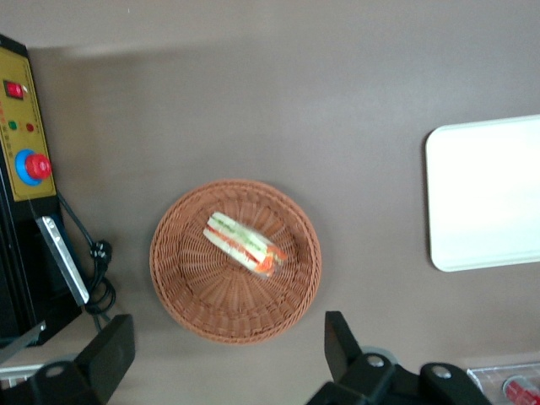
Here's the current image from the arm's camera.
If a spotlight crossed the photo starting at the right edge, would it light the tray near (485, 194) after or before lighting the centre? before
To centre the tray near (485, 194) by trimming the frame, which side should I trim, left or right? left
